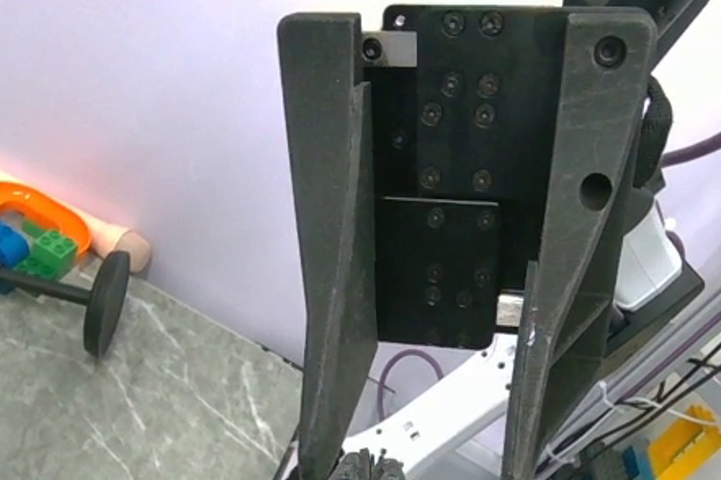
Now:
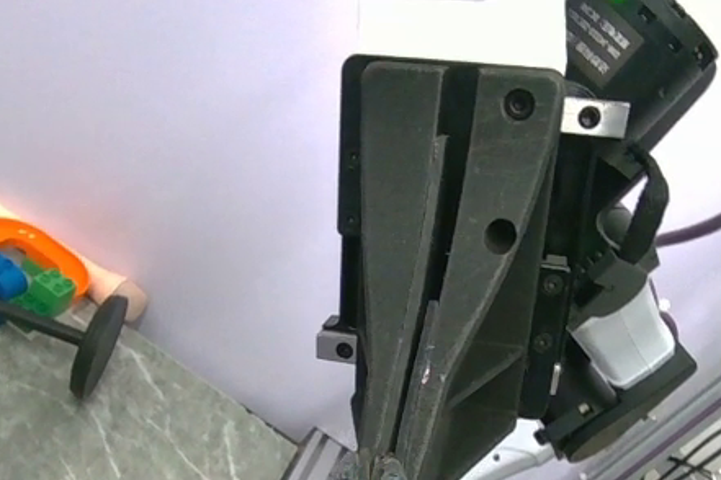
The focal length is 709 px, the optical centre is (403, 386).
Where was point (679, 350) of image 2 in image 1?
[686, 268]
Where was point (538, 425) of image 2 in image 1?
hidden
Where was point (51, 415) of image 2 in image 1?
[71, 376]
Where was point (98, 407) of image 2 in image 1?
[116, 363]
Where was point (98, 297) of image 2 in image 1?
[102, 252]
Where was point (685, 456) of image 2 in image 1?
[706, 356]
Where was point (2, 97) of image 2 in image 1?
out of view
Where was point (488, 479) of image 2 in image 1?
[498, 405]
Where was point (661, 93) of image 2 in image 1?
moved
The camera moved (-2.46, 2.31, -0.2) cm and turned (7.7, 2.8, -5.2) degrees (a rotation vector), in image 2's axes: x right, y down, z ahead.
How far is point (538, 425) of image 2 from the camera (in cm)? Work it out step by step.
Same point in image 1: hidden, so can't triangulate
Depth by eye ~ 56.2 cm
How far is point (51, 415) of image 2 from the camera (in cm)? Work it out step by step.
Same point in image 1: (71, 376)
Lens distortion: small
With the camera's turn undone = (71, 376) rotated by (-7.7, -2.8, 5.2) degrees = (24, 440)
Parallax in x = 24 - 51 = -27 px
Pixels from centre = 24 - 403 = -379 px
Depth = (focal length * move right - pixels from centre * move ahead) / parallax = (709 * (-2.46) - (-379) * (-0.2)) / (-27) = (-1744.14 - 75.8) / (-27) = -1819.94 / (-27) = 67.4 cm
